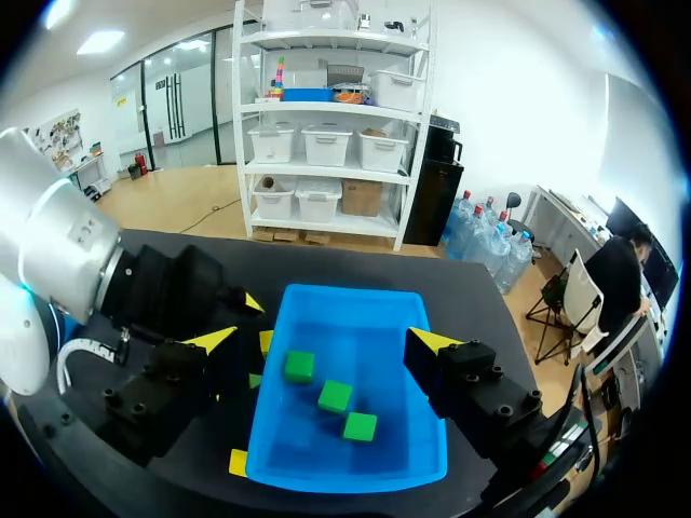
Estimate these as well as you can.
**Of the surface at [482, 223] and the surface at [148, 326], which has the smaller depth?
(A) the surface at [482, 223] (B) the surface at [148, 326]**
(B)

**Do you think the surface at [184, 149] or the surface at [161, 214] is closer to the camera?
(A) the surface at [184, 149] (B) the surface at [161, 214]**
(B)

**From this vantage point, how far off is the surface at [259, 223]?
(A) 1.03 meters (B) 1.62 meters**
(B)

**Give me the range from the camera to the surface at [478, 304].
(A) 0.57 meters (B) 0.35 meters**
(B)

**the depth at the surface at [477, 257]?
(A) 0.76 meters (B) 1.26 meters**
(B)

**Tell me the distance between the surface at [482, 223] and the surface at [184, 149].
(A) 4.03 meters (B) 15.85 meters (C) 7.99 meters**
(A)

